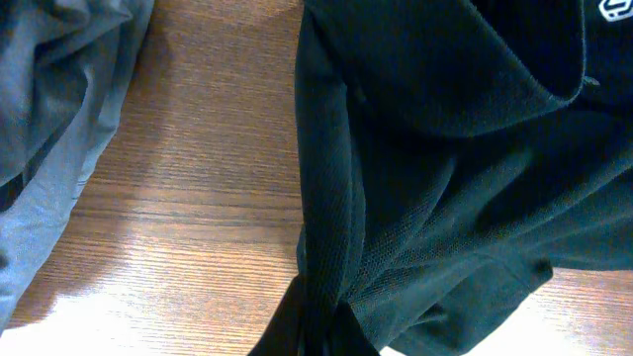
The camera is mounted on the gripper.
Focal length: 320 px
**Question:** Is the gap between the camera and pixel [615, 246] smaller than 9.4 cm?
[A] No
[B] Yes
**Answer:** A

